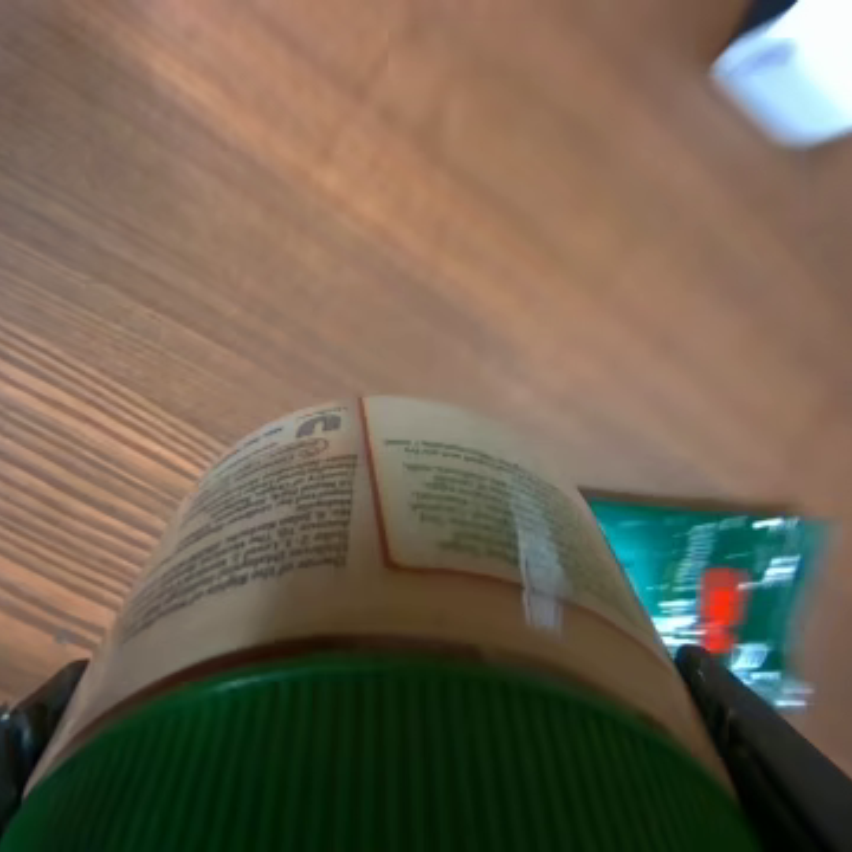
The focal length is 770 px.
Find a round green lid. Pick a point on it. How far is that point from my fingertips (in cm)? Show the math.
Where the fingertips would meet: at (382, 699), depth ≈ 9.5 cm
Round green lid: at (564, 784), depth ≈ 5.8 cm
Ahead = object depth − fingertip depth = 5.8 − 9.5 = -3.7 cm
Right of the fingertips ≈ 1.4 cm
Down from the fingertips ≈ -0.7 cm
Distance = √(ahead² + right² + down²) = √((-3.7)² + 1.4² + (-0.7)²) = 4.0 cm
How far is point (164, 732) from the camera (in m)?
0.061
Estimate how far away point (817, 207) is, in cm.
47.7
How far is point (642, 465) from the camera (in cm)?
46.1
